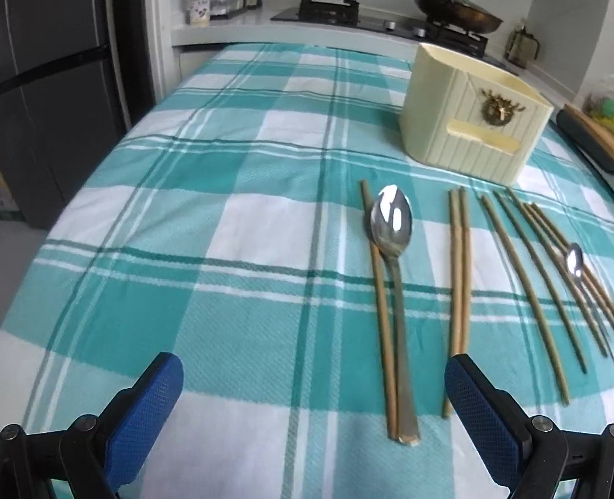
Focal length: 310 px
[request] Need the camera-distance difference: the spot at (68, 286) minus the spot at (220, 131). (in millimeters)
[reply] -155mm
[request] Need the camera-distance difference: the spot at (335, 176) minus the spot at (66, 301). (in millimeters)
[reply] 120mm
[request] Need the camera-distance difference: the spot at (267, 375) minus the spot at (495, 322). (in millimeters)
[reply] -34mm
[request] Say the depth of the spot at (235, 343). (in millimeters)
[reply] 184mm
